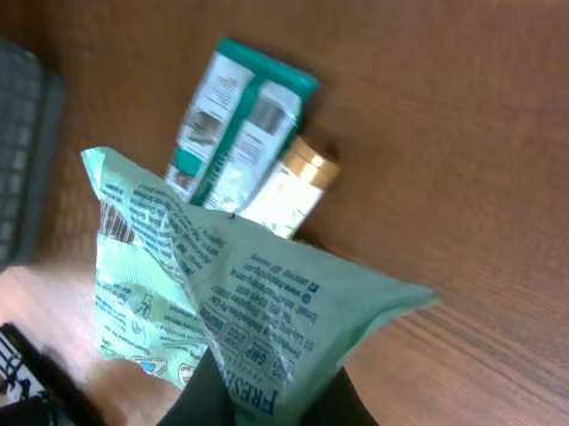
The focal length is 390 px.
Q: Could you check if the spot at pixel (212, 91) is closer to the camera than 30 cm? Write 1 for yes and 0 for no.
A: 0
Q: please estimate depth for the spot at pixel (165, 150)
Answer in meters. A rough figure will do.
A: 0.47
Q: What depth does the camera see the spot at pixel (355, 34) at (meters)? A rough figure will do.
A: 0.37
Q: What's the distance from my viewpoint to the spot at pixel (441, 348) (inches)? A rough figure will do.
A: 12
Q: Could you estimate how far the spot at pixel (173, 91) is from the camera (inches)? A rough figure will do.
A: 19
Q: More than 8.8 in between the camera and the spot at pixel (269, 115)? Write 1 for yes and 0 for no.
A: 1
